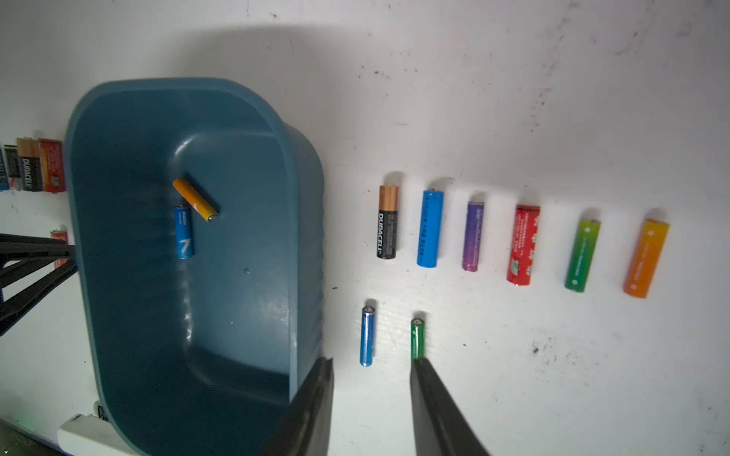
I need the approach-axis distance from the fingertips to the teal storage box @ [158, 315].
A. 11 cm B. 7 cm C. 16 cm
A

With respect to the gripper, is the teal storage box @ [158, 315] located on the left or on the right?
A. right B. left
B

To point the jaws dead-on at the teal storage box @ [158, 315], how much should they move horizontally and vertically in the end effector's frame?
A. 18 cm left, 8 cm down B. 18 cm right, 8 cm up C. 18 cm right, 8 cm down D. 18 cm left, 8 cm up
A

